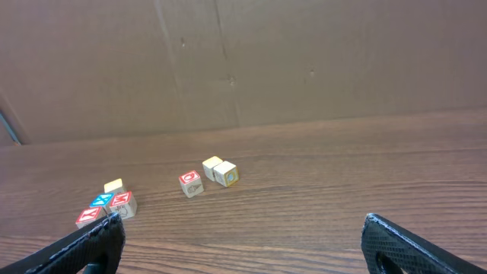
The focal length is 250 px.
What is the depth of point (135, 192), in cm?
46.4
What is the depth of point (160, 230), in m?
0.363
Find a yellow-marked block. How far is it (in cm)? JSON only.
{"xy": [114, 186], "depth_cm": 43.8}
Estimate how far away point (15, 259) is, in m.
0.361
